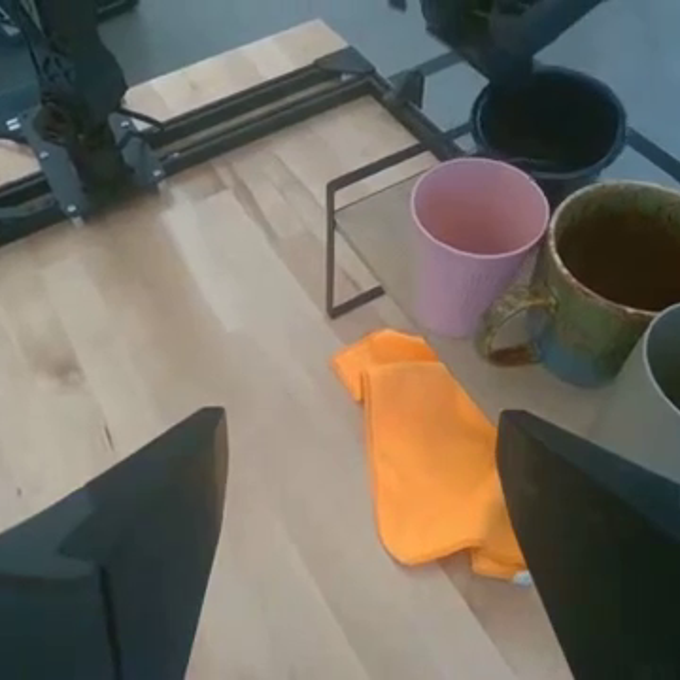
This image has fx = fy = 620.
Side of the mug at (639, 254) with respect to the end effector: left or right?
Answer:
right
In gripper-forward terms, how far away is the mug at (639, 254) from the tips?
Answer:
29.2 cm
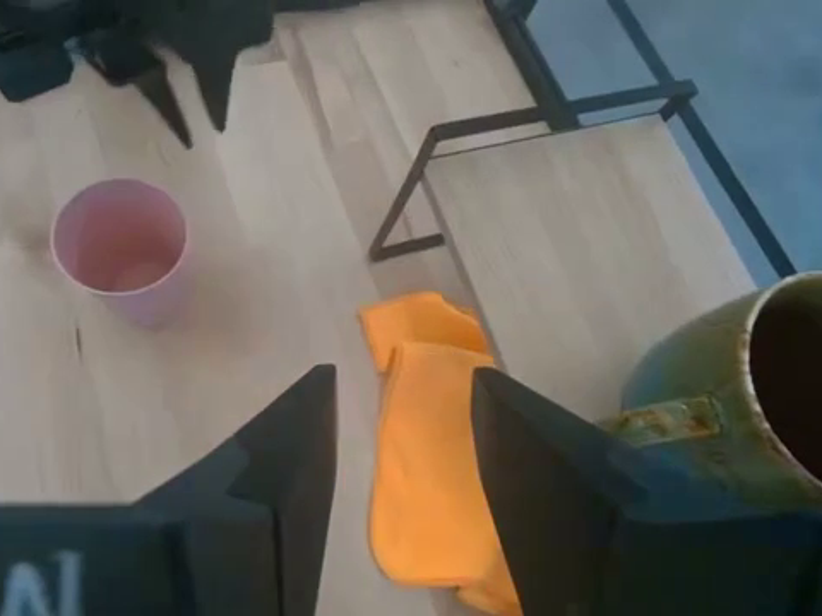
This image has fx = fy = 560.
Side of the mug at (802, 404) with respect to the end effector: left or right?
Answer:
right
In gripper-forward terms, how far away is the mug at (802, 404) from the tips?
Answer:
15.2 cm
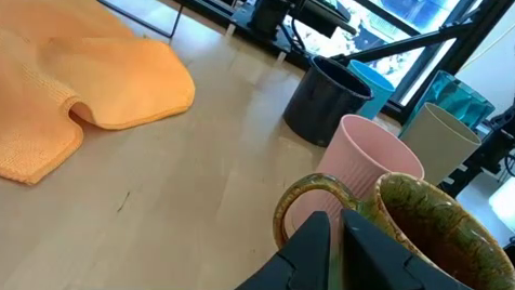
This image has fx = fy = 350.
Side of the brown-green glazed mug at (410, 209) with respect to the end effector: left or right?
Answer:
right
In gripper-forward terms, how far away is the pink cup at (359, 161) from the tips?
Answer:
14.6 cm
